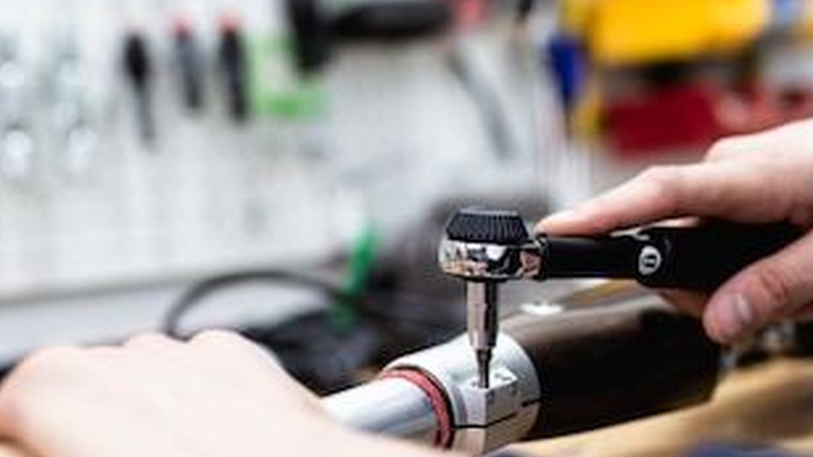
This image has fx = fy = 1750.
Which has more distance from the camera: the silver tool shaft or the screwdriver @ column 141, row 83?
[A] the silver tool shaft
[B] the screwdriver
[B] the screwdriver
